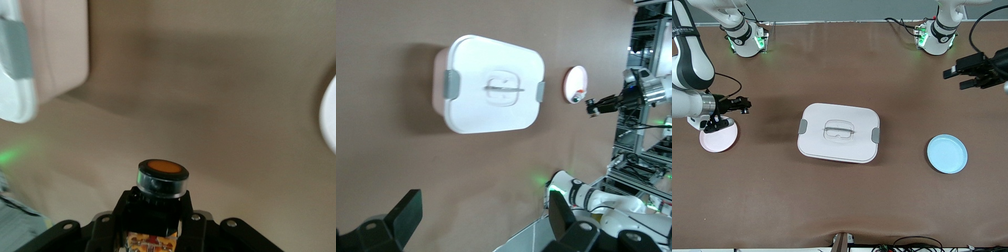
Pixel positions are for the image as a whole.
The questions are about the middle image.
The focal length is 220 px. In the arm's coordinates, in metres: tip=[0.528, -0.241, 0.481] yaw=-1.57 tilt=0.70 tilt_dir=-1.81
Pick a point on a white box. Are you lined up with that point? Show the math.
White box: pixel (492, 84)
Going straight down, the gripper lands at: (369, 111)
Gap right in the image ~ 0.267 m
Gap up in the image ~ 0.057 m
Image right, in the arm's axes = (cos(yaw), sin(yaw)) = (cos(-1.57), sin(-1.57)) = (0.001, -1.000)
Image up, in the arm's axes = (-sin(yaw), cos(yaw)) = (1.000, 0.001)
Move = gap right * image right + gap up * image up = 0.267 * (0.001, -1.000) + 0.057 * (1.000, 0.001) = (0.057, -0.267) m
Goal = tip + move = (0.528, -0.241) + (0.057, -0.267) = (0.585, -0.508) m
Distance to move = sqrt(0.057**2 + (-0.267)**2) = 0.273 m
Lined up (within 0.02 m)? 0.273 >= 0.02, so no
